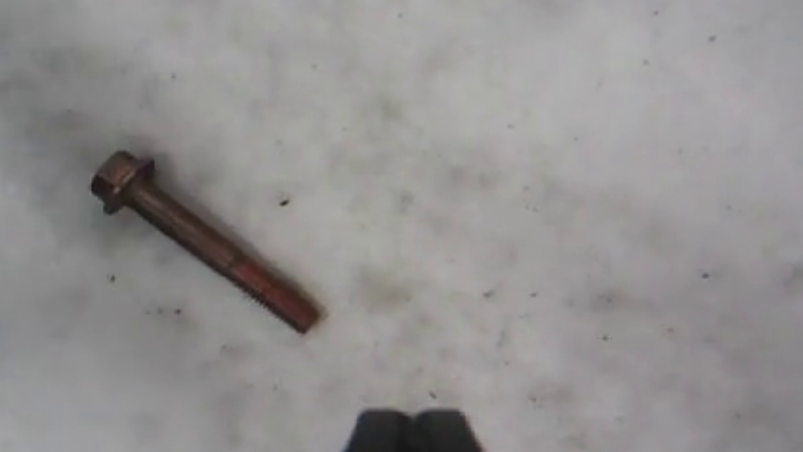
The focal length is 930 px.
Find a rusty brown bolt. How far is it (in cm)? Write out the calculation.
Position in the image: (206, 241)
Edges: (99, 167), (317, 303)
Size in pixels = sqrt((317 - 99)**2 + (303 - 167)**2) = 257 px
Physical size ~ 7.4 cm
Depth = focal length * physical size / size in pixels = 930 * 7.4 / 257 = 26.8 cm
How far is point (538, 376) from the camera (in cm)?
26.9
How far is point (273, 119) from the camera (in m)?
0.267
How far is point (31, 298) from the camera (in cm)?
29.8
